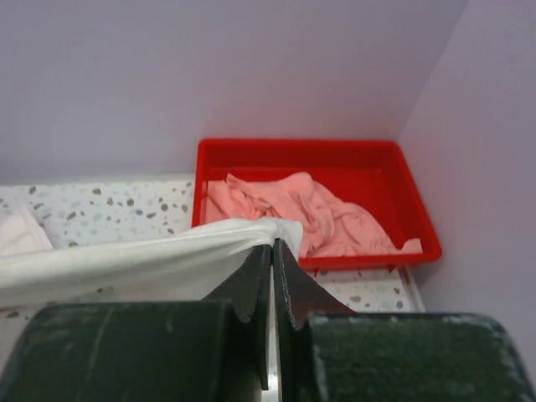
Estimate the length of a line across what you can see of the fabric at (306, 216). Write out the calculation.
Physical size ≈ 39.9 cm
Edge pixels: (214, 181), (405, 253)
Size in the image = √((405 - 214)² + (253 - 181)²) = 204 px
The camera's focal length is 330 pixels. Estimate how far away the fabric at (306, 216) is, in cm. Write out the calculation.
Distance = focal length × physical size / size in the image = 330 × 39.9 / 204 = 64.5 cm
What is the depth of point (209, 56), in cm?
54.0
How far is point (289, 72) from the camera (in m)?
0.58
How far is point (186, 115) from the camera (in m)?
0.63
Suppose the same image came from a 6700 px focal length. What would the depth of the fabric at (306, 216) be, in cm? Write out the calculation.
Distance = focal length × physical size / size in the image = 6700 × 39.9 / 204 = 1310.4 cm
